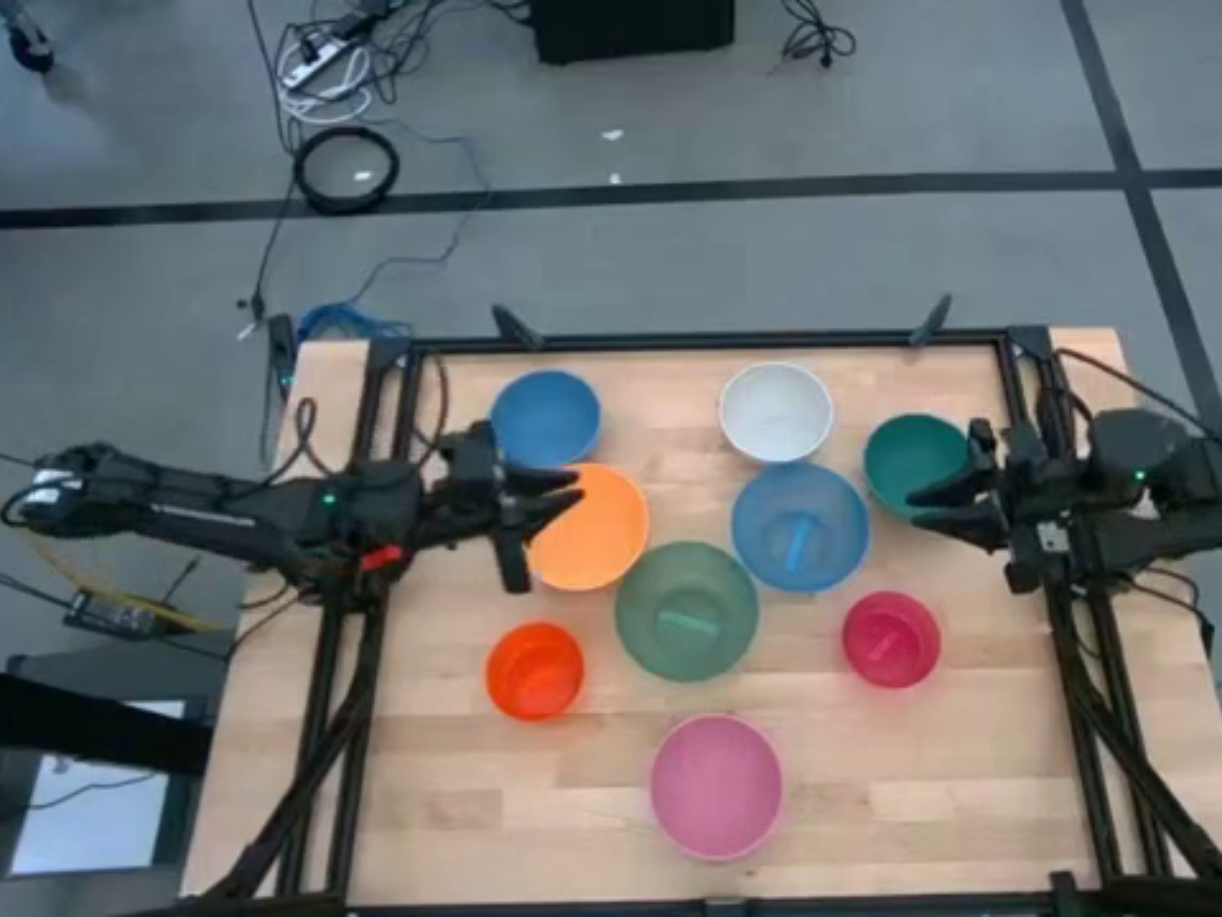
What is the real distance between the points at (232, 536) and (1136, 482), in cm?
88.7
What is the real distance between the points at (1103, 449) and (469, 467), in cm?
55.6
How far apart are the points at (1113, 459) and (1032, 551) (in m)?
0.10
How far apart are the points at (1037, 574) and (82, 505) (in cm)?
86.0
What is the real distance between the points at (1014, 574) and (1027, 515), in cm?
7.2
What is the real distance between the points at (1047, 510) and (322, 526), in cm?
67.8
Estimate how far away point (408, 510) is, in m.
0.72
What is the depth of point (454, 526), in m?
0.79
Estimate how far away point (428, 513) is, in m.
0.78
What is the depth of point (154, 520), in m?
0.81
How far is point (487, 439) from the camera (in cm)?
83.3
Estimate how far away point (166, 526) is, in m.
0.81
